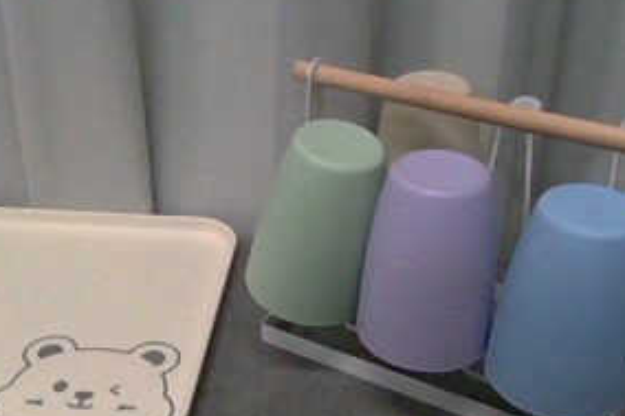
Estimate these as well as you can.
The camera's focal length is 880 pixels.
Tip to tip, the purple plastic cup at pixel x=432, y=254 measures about 4.8 inches.
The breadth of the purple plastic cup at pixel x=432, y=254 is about 2.8 inches.
